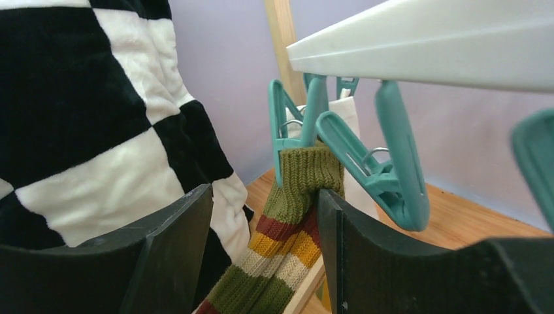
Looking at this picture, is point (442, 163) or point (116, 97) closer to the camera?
point (116, 97)

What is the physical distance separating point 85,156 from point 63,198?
52mm

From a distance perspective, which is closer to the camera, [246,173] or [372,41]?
[372,41]

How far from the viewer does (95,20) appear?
0.303 metres

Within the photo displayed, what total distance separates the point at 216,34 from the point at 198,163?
0.287m

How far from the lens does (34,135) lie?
27.6 centimetres

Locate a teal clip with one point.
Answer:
(287,124)

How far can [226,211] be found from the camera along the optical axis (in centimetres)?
49.4

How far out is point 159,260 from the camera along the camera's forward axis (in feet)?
0.268

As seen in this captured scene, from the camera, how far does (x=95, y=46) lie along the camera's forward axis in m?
0.301

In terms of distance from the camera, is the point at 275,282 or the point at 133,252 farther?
the point at 275,282

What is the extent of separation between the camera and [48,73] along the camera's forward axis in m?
0.273

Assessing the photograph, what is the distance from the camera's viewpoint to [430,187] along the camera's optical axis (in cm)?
57.8

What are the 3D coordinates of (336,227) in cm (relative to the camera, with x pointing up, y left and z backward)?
(-2.5, -2.2, -9.8)

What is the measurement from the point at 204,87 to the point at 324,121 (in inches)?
19.50

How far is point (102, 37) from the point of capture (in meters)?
0.308

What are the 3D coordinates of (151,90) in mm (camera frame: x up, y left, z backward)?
(83, 157, -358)

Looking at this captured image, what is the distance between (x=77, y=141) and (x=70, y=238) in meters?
0.115
